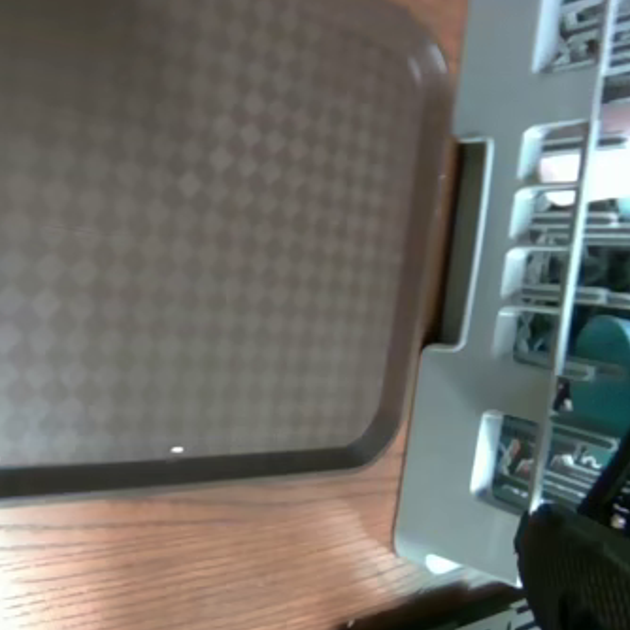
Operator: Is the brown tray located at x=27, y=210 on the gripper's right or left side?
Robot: left
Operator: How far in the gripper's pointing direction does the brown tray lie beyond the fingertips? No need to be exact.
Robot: 8 inches
